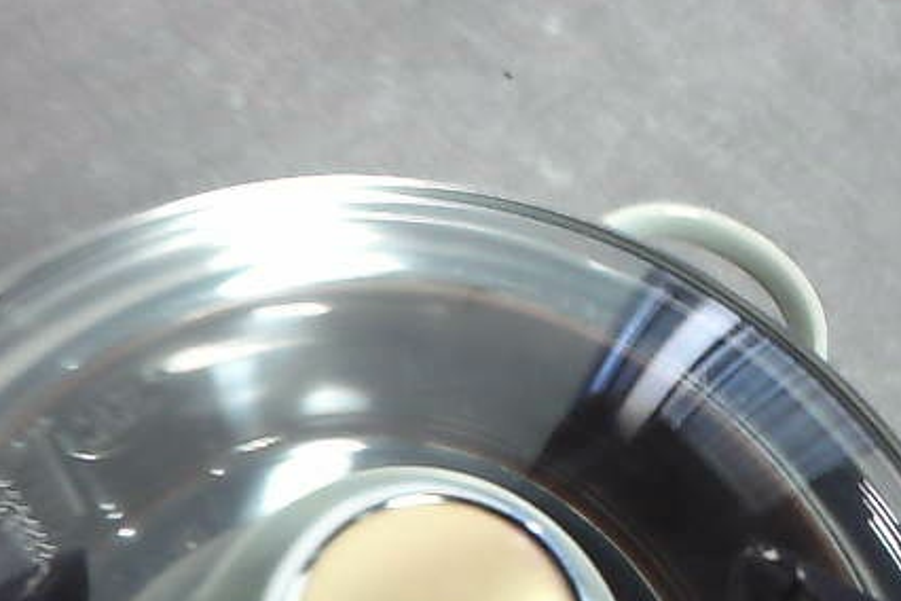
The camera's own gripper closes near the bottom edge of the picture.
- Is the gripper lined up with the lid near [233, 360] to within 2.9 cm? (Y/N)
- N
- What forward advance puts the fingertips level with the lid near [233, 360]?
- I'd say 9.9 cm.
